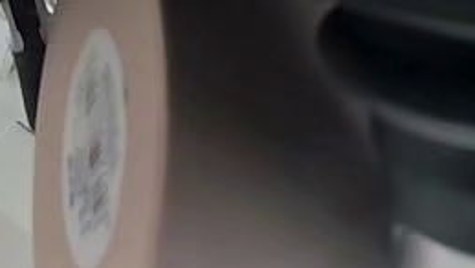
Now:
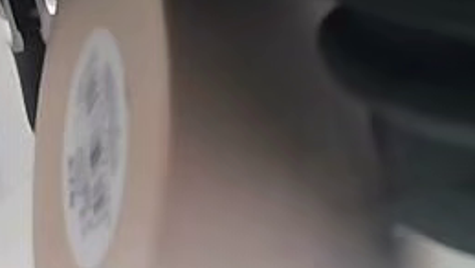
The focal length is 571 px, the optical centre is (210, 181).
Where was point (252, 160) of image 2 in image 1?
moved
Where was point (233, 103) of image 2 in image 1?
moved
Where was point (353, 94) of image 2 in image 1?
on the gripper
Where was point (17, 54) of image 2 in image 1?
on the gripper
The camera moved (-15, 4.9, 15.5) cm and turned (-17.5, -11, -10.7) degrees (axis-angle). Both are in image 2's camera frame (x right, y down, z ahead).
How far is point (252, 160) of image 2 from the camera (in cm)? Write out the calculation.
In image 1: it moved, so can't triangulate
Depth by eye ~ 7.1 cm
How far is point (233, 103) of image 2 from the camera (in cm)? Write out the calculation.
In image 1: it moved, so can't triangulate
Depth by eye ~ 7.1 cm
